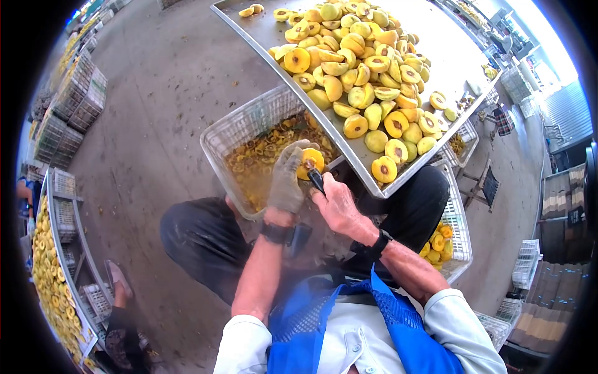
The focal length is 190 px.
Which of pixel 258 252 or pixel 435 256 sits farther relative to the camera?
pixel 435 256

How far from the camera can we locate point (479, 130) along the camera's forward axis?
1.081 meters

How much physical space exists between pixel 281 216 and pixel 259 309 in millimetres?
194

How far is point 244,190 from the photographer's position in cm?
72.0

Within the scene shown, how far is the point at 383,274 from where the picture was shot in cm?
41.0

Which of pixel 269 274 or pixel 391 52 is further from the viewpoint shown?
pixel 391 52

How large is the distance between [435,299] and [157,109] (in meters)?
1.465

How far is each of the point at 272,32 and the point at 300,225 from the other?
0.690 meters

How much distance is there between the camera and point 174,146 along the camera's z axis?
0.801m

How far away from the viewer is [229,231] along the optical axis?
1.373ft

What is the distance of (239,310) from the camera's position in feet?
0.980

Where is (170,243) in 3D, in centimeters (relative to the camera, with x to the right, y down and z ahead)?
(-27.1, 10.2, 29.6)

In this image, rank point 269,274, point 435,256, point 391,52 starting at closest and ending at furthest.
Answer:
point 269,274
point 391,52
point 435,256

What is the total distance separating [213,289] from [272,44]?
741mm

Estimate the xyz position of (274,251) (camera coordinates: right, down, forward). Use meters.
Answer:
(-0.065, 0.116, 0.358)

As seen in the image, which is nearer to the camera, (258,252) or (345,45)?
(258,252)

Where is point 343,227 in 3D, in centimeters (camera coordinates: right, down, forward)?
(6.7, 6.5, 34.9)

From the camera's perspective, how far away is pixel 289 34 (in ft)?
1.524

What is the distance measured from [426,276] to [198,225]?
45.4 centimetres

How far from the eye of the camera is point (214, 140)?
0.652 meters

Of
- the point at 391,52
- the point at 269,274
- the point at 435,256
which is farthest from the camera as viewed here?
the point at 435,256

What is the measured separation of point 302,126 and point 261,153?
0.237 metres

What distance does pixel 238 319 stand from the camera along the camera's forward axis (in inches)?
11.03
